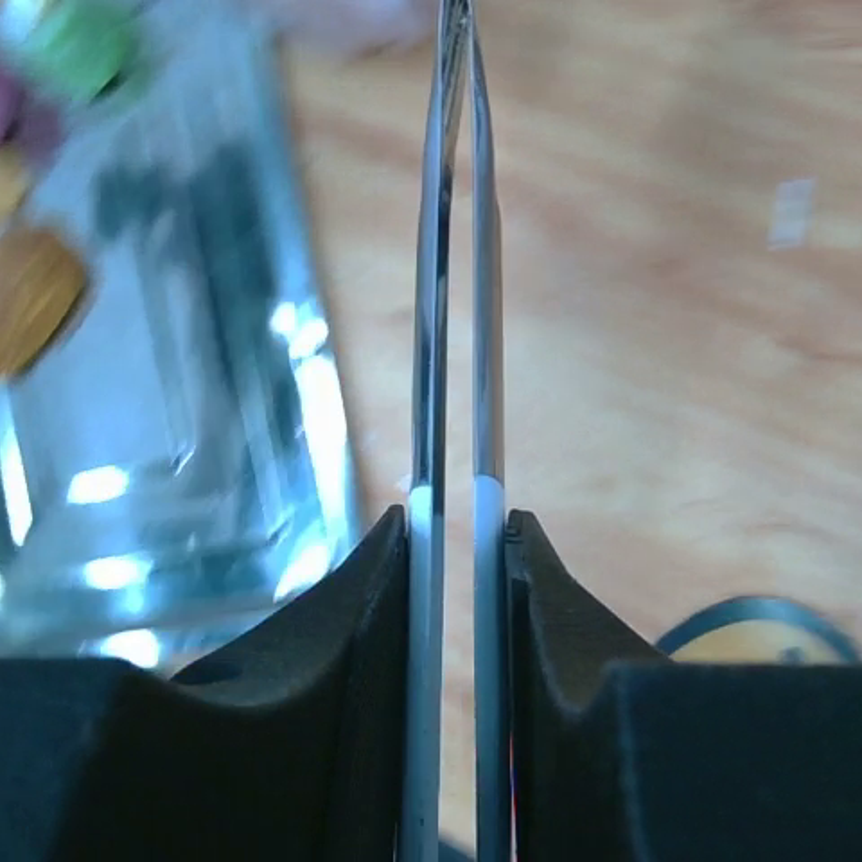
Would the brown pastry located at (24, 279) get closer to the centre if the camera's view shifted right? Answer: No.
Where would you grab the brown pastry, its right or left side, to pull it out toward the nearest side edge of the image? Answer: Left.
